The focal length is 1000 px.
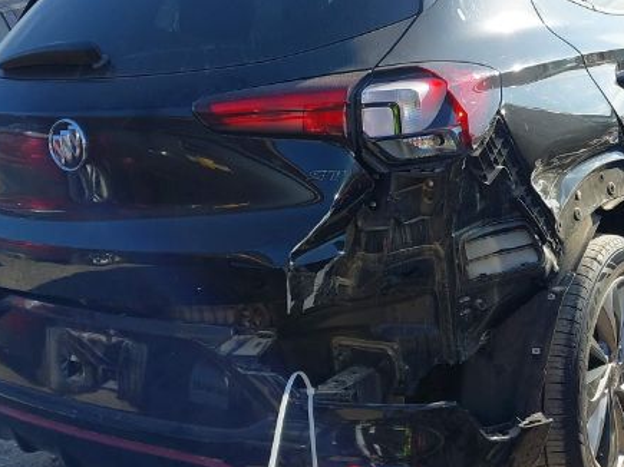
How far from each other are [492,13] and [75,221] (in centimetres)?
120

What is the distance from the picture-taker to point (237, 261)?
89.4 inches

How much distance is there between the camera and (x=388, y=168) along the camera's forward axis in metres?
2.22

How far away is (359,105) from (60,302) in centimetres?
98

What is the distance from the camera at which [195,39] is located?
254 cm

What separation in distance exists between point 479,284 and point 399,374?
0.96 ft

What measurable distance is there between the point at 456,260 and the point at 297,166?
0.43 m

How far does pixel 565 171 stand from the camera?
2667mm

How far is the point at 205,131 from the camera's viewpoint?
2.34 metres

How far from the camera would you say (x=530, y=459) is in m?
2.46

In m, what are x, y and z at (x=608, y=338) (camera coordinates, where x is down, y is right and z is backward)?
(0.31, 0.88, -2.89)

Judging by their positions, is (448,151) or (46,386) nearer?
(448,151)

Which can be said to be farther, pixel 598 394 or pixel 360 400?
pixel 598 394

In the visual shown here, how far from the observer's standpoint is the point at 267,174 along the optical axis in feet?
7.46

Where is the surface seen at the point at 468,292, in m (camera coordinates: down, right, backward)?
(0.14, 0.37, -2.36)

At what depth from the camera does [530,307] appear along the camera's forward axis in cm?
255

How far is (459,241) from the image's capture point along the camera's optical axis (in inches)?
91.1

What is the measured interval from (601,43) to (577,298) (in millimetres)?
873

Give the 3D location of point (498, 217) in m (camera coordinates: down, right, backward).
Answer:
(-0.04, 0.45, -2.41)

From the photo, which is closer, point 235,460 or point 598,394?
point 235,460

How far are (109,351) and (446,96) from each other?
104 cm
